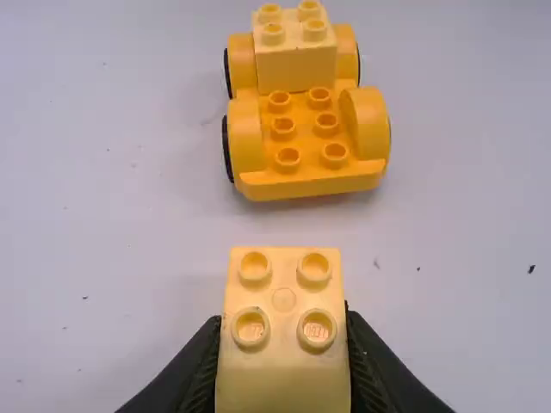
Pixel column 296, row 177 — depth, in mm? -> I'd estimate 115 millimetres.
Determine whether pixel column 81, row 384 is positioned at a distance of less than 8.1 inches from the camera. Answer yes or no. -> Yes.
